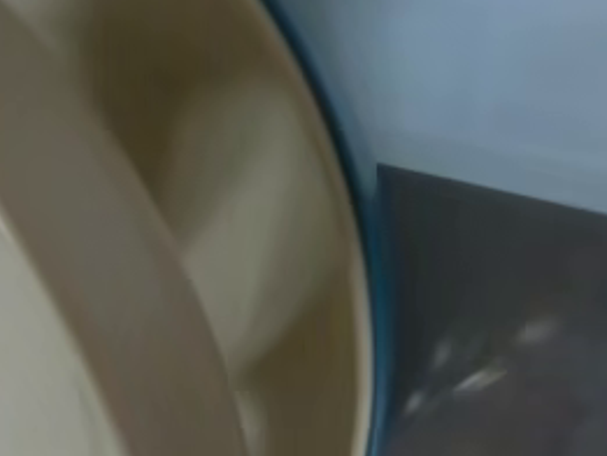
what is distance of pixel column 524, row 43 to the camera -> 15.9cm
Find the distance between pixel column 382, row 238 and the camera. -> 18.2cm
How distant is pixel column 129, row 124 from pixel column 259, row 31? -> 3.9cm
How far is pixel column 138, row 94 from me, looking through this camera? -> 18.2cm
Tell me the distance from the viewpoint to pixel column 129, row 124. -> 18.3cm
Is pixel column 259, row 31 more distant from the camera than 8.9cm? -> yes
